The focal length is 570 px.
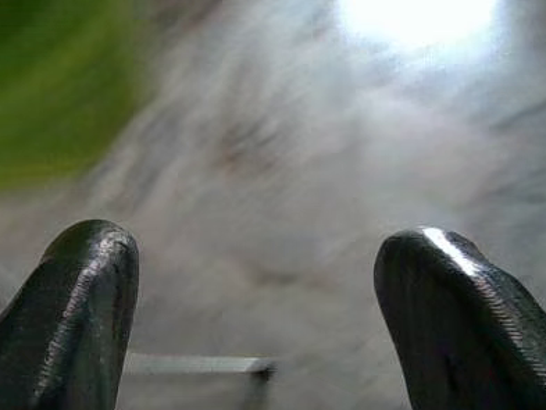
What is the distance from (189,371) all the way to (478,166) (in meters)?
0.588

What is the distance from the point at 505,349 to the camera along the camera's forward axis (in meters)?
0.067

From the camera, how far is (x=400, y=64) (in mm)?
1214

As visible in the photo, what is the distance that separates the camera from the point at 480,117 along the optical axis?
1064mm

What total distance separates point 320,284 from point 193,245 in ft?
0.768

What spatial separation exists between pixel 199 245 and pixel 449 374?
90.5 cm

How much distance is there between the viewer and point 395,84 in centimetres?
117.2

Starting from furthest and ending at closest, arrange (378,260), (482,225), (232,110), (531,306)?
(232,110) > (482,225) > (378,260) > (531,306)

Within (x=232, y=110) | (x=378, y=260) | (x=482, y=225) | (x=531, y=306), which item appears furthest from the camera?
(x=232, y=110)

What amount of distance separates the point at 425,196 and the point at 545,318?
915 millimetres

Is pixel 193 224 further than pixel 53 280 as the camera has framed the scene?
Yes

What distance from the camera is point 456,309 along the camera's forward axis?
0.254 feet

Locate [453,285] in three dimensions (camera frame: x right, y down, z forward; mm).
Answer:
(25, 11, 80)

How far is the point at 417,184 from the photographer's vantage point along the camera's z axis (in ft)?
3.218

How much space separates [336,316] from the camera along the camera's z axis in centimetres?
85.5

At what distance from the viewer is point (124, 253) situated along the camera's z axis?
0.301ft

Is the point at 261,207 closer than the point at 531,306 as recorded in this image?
No

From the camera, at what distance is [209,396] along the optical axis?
32.02 inches

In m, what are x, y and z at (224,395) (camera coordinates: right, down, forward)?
(-0.071, 0.278, 0.812)

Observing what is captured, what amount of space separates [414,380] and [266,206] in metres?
0.911

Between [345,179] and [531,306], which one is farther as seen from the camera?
[345,179]

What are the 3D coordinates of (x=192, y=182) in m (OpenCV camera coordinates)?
(-0.155, -0.042, 1.078)
